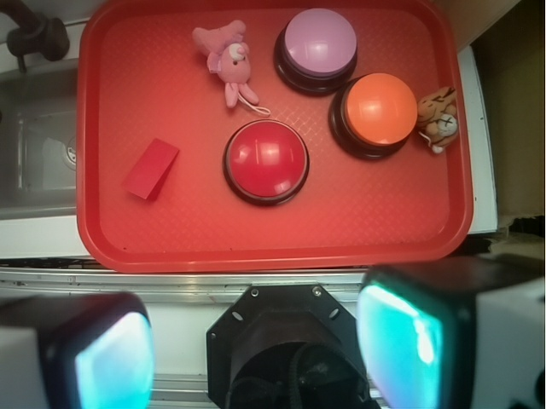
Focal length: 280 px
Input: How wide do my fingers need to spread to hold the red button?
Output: 8.4 cm
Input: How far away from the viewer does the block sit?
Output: 28.2 cm
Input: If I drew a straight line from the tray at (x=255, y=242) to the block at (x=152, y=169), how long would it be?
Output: 12.8 cm
